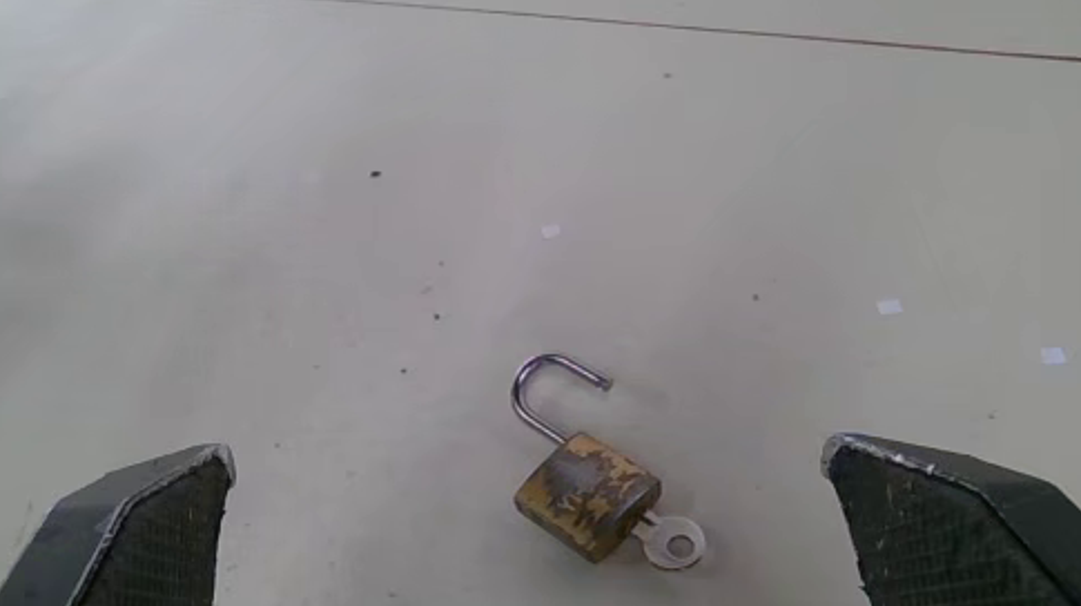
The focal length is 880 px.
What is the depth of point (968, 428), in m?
0.170
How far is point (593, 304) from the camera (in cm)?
22.0
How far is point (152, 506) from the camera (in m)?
0.076
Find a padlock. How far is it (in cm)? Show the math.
Location: (587, 495)
Endpoints: (523, 514), (623, 454)
Apparent span = sqrt((623 - 523)^2 + (514 - 454)^2) = 117 px
Physical span ≈ 2.4 cm
Depth = focal length * physical span / apparent span = 880 * 2.4 / 117 = 18.1 cm
